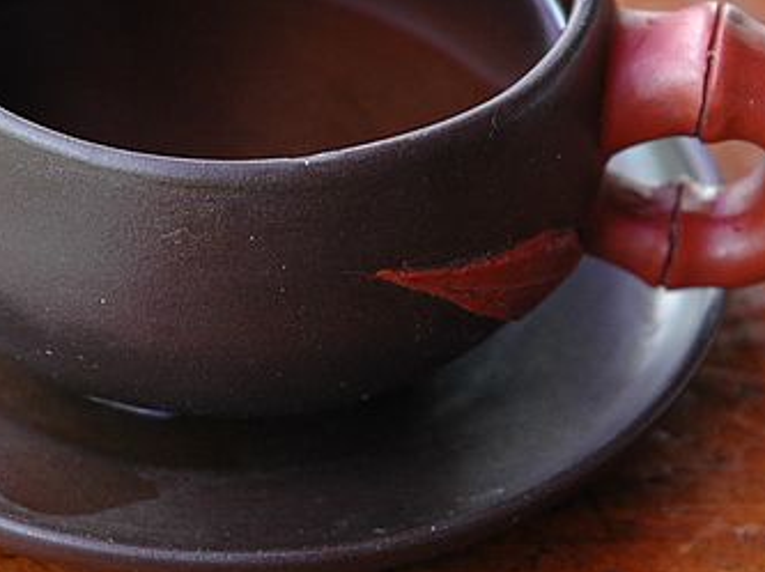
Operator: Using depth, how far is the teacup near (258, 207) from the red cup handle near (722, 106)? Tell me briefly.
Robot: ~5.3cm
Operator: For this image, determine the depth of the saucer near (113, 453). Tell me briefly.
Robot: 36.5cm, roughly.
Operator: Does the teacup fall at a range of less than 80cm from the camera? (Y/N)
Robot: Y
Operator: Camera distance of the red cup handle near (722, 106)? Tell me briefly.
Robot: I'd say 35.7cm.
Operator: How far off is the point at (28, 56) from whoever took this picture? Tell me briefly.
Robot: 37.0cm or so.
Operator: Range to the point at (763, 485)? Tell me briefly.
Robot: 37.9cm, roughly.
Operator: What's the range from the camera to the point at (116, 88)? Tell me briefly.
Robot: Its depth is about 36.8cm.
